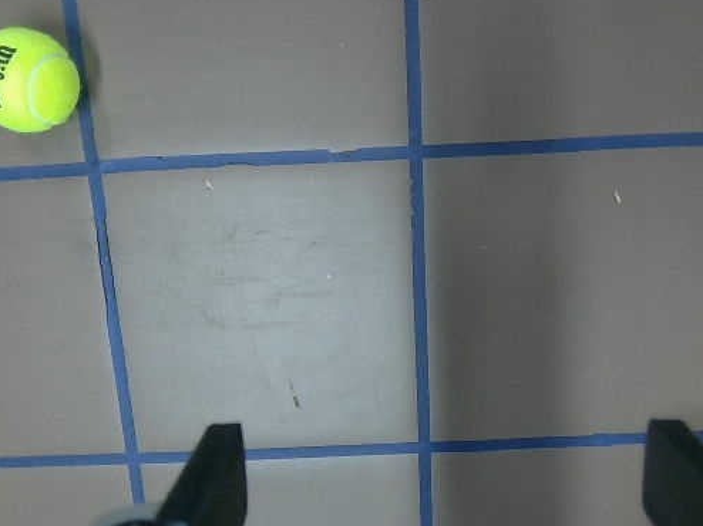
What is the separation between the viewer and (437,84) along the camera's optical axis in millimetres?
477

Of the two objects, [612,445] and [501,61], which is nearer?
[501,61]

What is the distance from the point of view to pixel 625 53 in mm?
464

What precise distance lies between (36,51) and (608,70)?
1.274 feet

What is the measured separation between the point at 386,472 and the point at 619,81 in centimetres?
35.2

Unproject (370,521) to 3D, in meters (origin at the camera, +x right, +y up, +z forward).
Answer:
(0.016, -0.216, 0.553)

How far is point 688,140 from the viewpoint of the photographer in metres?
0.473

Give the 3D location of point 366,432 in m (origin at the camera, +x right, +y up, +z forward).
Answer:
(0.012, -0.138, 0.537)

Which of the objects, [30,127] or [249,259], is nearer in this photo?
[30,127]

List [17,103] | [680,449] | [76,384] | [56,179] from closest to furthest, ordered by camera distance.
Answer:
[680,449], [17,103], [56,179], [76,384]

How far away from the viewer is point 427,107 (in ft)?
1.578

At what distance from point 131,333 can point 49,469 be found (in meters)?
0.142

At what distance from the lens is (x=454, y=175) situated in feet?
1.606

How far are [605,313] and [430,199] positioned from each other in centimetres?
16.3

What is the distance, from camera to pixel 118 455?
556 mm

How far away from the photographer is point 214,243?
1.682 feet

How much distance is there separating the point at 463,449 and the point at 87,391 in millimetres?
305

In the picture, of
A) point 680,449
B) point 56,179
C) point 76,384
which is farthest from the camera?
point 76,384

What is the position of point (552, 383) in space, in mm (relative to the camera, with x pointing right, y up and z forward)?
(160, -96, 518)

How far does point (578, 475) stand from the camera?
533 millimetres

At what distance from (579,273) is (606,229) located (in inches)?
1.52

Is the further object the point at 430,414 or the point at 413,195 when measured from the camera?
the point at 430,414

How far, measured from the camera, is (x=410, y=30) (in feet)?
1.545
